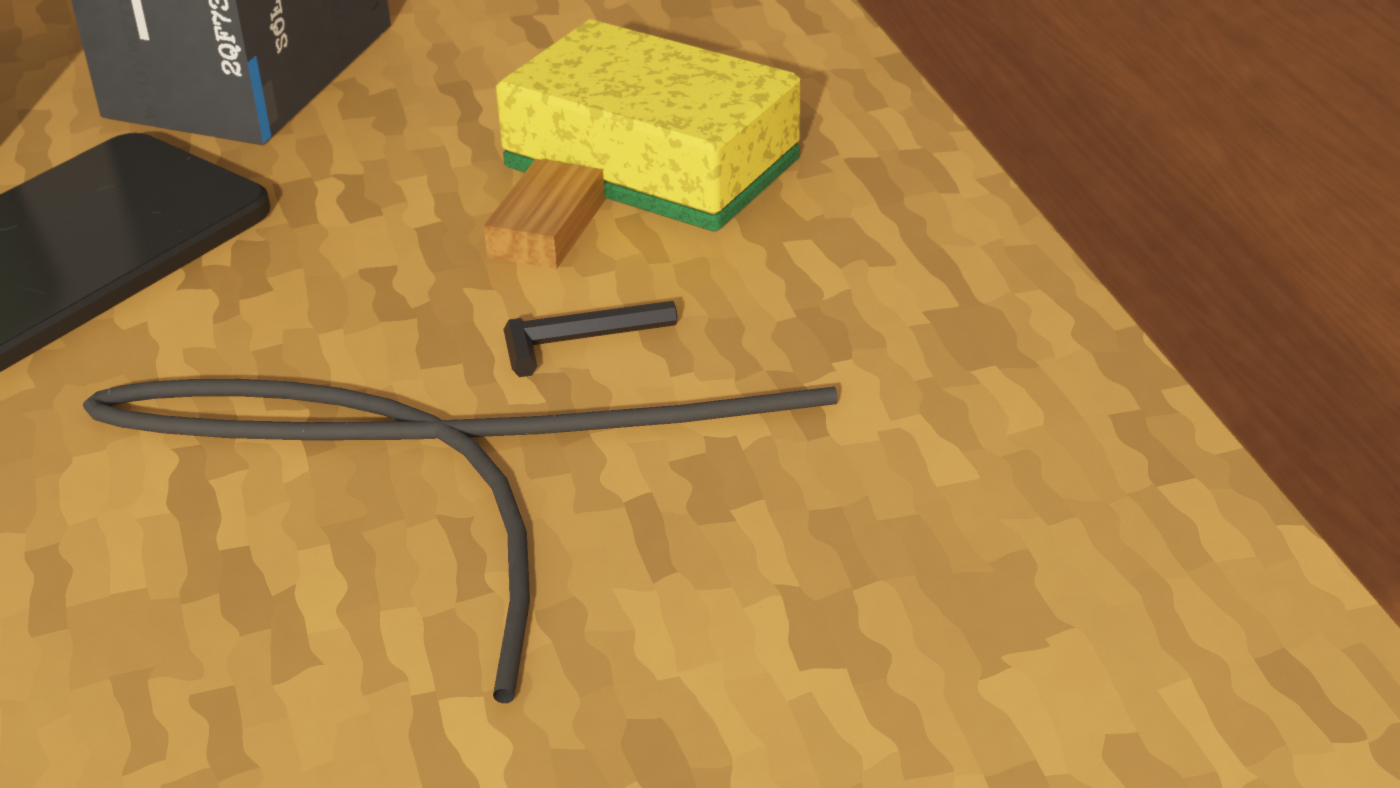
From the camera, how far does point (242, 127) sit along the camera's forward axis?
638 mm

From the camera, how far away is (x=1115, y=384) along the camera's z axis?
52.2cm

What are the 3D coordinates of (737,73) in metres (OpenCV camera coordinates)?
(0.012, -0.106, 0.606)

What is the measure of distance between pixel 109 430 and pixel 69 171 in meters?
0.137

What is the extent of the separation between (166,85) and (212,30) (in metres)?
0.034

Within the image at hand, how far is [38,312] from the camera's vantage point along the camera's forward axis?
54.8cm

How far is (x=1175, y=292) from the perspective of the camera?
79.59 inches

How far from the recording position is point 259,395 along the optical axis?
1.717ft

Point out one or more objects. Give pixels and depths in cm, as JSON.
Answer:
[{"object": "sponge", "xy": [654, 121], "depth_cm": 58.2}]

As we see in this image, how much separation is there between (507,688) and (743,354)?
0.147 meters

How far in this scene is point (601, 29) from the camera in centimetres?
63.4

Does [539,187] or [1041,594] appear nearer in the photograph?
[1041,594]

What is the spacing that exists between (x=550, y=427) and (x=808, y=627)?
0.334ft

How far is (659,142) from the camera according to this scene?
58.0 centimetres

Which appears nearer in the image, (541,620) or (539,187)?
(541,620)

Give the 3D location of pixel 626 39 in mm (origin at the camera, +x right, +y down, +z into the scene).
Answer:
(-25, -121, 628)

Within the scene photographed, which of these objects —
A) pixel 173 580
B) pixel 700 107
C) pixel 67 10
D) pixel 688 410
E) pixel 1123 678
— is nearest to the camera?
pixel 1123 678

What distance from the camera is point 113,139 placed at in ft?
2.066
